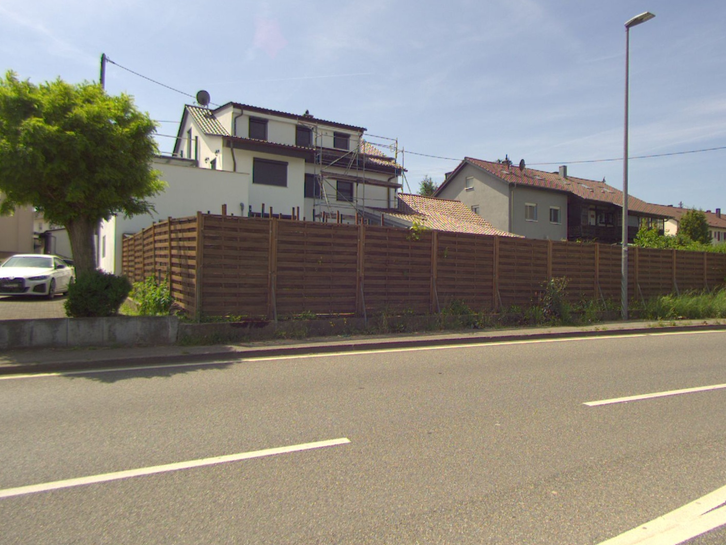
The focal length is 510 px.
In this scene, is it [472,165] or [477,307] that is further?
[472,165]

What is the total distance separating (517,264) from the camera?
12.7 meters

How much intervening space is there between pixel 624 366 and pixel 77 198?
30.3ft

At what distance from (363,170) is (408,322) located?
1972 centimetres

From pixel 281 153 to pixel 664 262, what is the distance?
55.2 ft

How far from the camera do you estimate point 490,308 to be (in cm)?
1214

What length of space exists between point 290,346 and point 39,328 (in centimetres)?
387

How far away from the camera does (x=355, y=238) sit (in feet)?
34.3

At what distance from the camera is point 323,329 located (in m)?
9.87

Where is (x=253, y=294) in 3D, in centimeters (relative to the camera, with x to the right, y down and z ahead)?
(-203, 40, 952)

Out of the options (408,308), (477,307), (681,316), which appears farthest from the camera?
(681,316)

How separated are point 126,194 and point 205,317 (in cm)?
276

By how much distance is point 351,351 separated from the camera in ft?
27.8

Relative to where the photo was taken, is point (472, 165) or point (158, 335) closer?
point (158, 335)

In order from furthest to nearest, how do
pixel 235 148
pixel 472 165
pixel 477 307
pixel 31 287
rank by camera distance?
pixel 472 165, pixel 235 148, pixel 31 287, pixel 477 307

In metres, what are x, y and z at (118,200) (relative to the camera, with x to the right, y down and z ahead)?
(-4.37, -1.24, 9.20)

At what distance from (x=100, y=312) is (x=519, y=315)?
29.6 feet

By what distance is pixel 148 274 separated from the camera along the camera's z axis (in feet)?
39.7

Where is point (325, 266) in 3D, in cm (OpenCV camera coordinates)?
(-74, -12, 1017)

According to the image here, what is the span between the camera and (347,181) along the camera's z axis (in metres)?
28.9

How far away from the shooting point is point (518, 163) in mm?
40862

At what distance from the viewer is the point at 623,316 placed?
14018 mm

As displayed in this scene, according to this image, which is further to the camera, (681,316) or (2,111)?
(681,316)
